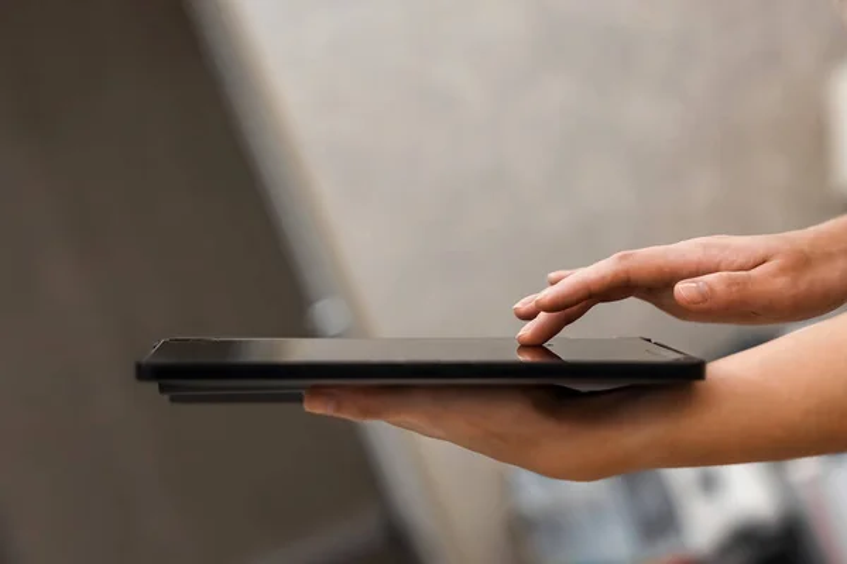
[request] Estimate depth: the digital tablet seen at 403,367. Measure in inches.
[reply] Roughly 25.2 inches.
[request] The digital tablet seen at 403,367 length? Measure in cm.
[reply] Around 26.0 centimeters, longest side.
